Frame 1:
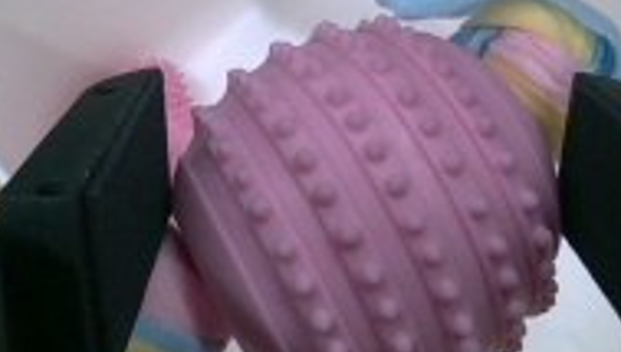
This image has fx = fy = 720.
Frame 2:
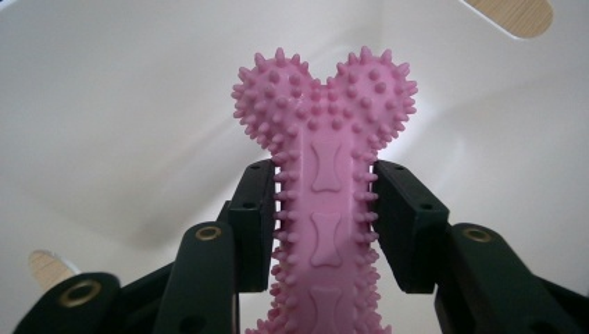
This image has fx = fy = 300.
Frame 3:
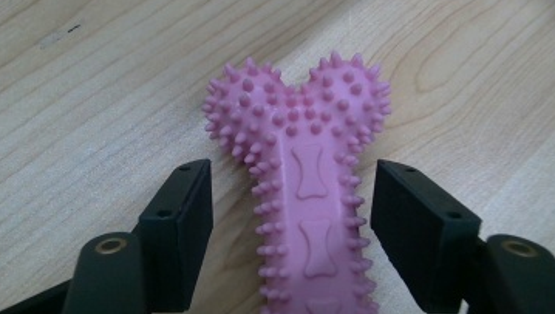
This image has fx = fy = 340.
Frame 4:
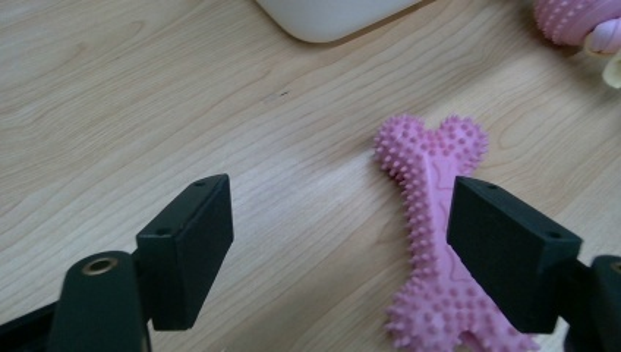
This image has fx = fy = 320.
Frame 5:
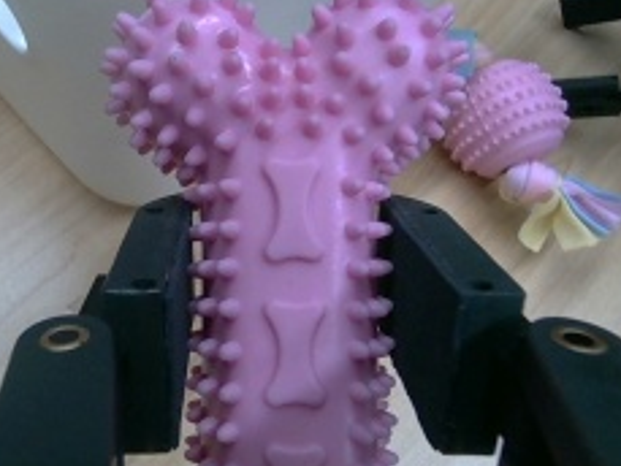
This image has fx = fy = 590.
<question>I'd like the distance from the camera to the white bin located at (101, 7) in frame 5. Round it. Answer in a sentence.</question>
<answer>The white bin located at (101, 7) in frame 5 has a depth from the camera of 0.14 m.</answer>
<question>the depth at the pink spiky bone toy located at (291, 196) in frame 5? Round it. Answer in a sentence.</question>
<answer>Seen from the camera, the pink spiky bone toy located at (291, 196) in frame 5 lies at a depth of 0.08 m.</answer>
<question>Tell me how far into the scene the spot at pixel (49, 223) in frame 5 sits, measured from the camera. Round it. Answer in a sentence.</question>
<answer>Judging by eye, the spot at pixel (49, 223) in frame 5 is 0.25 m from the camera.</answer>
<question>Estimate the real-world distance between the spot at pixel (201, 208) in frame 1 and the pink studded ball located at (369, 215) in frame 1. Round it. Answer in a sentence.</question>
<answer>The direct distance between the spot at pixel (201, 208) in frame 1 and the pink studded ball located at (369, 215) in frame 1 works out to 0.02 m.</answer>
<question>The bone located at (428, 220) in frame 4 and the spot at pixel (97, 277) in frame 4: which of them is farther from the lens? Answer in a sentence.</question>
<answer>Out of the bone located at (428, 220) in frame 4 and the spot at pixel (97, 277) in frame 4, the one further from the camera is the bone located at (428, 220) in frame 4.</answer>
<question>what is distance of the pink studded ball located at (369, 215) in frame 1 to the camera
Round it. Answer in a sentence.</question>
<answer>The camera sees the pink studded ball located at (369, 215) in frame 1 at a depth of 0.09 m.</answer>
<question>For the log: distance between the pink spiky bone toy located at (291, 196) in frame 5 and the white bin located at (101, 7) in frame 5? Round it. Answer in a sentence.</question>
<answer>The real-world distance between the pink spiky bone toy located at (291, 196) in frame 5 and the white bin located at (101, 7) in frame 5 is approximately 0.09 m.</answer>
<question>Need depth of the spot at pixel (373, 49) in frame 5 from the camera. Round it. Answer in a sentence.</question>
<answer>The estimated depth of the spot at pixel (373, 49) in frame 5 from the camera is 0.08 m.</answer>
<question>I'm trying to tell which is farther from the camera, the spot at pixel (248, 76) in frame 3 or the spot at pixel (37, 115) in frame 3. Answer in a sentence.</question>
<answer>Between the spot at pixel (248, 76) in frame 3 and the spot at pixel (37, 115) in frame 3, the greater distance from the camera belongs to the spot at pixel (37, 115) in frame 3.</answer>
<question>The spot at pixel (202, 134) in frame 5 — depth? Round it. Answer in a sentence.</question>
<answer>The depth of the spot at pixel (202, 134) in frame 5 is 0.08 m.</answer>
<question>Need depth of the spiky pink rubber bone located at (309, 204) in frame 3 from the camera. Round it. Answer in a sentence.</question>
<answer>Looking through the camera, the spiky pink rubber bone located at (309, 204) in frame 3 is about 0.08 m away.</answer>
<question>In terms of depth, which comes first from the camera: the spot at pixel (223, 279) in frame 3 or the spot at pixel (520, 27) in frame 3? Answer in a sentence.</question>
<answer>Of the spot at pixel (223, 279) in frame 3 and the spot at pixel (520, 27) in frame 3, nearest the camera position is the spot at pixel (223, 279) in frame 3.</answer>
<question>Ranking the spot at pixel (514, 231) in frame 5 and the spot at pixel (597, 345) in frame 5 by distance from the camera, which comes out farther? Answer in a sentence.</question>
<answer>In terms of distance to the camera, between the spot at pixel (514, 231) in frame 5 and the spot at pixel (597, 345) in frame 5 the larger belongs to the spot at pixel (514, 231) in frame 5.</answer>
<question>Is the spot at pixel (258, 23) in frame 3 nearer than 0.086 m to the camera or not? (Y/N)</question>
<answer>N</answer>
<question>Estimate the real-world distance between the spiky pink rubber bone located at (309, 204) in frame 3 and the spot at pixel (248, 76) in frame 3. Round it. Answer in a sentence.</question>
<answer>A straight line from the spiky pink rubber bone located at (309, 204) in frame 3 to the spot at pixel (248, 76) in frame 3 would be 0.04 m long.</answer>
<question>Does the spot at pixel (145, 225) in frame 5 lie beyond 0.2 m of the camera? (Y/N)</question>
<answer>N</answer>
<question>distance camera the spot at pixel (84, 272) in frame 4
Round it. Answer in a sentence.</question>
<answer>The camera sees the spot at pixel (84, 272) in frame 4 at a depth of 0.06 m.</answer>
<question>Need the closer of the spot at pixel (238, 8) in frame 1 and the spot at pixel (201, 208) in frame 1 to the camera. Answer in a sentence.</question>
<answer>The spot at pixel (238, 8) in frame 1 and the spot at pixel (201, 208) in frame 1 differ in depth, and the closer of them is the spot at pixel (201, 208) in frame 1.</answer>
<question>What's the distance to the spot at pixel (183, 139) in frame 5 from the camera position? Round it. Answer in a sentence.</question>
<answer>The camera's distance to the spot at pixel (183, 139) in frame 5 comes out to 0.09 m.</answer>
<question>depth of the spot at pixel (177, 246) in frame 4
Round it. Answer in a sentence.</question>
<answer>Measured from the camera, the spot at pixel (177, 246) in frame 4 is 0.07 m away.</answer>
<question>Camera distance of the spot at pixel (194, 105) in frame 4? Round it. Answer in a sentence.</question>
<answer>The range from the camera to the spot at pixel (194, 105) in frame 4 is 0.20 m.</answer>
